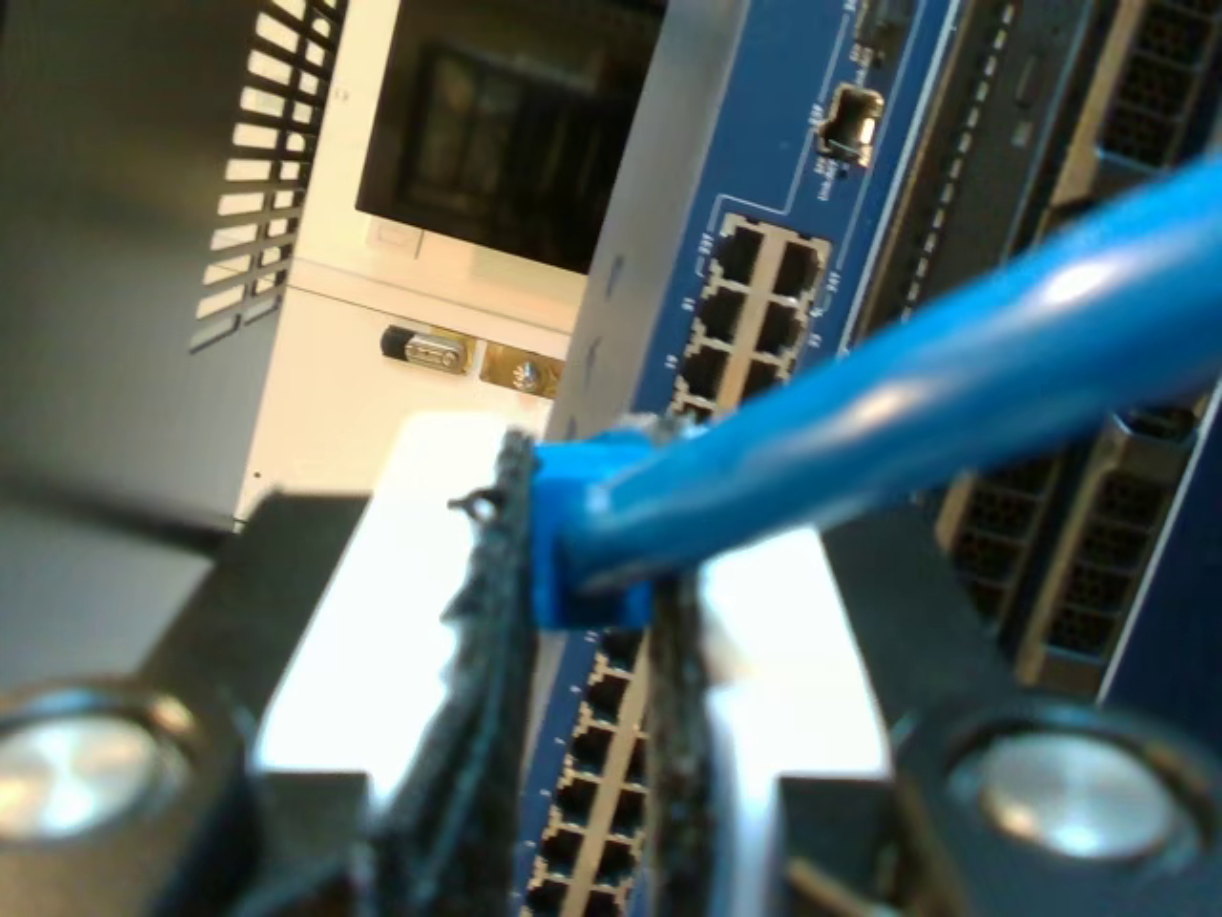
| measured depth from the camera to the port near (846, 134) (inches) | 10 |
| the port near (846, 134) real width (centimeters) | 1 |
